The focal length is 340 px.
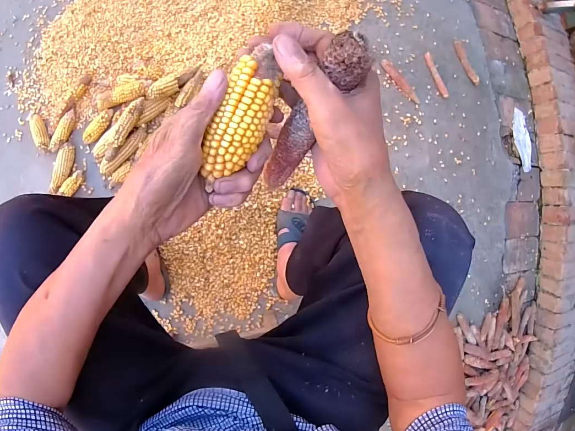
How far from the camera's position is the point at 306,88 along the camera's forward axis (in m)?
0.20

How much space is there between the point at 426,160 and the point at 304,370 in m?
0.65

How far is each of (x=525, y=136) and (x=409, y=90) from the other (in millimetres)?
449

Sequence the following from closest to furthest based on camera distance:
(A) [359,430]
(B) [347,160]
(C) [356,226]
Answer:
(B) [347,160], (C) [356,226], (A) [359,430]

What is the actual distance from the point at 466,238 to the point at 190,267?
1.909ft

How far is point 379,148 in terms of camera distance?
215mm

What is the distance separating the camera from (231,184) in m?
0.24

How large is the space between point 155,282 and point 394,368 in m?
0.53

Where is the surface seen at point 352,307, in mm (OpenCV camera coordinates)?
(72, 98, 355)

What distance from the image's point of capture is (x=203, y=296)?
0.74 meters

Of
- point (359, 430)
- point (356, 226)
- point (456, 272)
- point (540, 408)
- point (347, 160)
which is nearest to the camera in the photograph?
point (347, 160)

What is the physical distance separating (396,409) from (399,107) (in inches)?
27.91

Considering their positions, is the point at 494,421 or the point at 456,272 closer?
the point at 456,272

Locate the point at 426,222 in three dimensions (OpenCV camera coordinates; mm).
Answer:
(133, 5, 306)

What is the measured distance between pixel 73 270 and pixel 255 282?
56.3 cm

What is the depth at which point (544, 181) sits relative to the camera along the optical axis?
85.0 cm

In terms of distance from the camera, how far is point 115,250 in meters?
0.22

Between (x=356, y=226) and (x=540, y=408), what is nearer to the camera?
(x=356, y=226)

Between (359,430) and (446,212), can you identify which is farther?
(359,430)

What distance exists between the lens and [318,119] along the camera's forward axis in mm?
204

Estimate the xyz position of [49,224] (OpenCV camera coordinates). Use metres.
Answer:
(-0.221, 0.003, 0.260)

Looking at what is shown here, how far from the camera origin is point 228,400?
1.079 feet

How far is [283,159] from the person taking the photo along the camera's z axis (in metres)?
0.27
